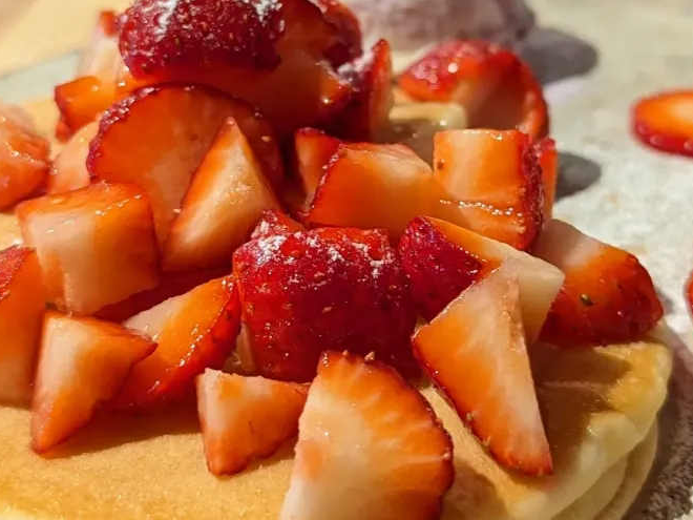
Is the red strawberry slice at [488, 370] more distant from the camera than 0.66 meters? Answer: no
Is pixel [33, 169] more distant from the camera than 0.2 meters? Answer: yes
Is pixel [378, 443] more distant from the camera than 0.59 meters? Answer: no
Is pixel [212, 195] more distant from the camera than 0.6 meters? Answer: no
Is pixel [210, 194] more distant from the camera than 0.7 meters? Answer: no
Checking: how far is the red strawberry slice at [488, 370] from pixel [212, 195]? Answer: 5.1 centimeters
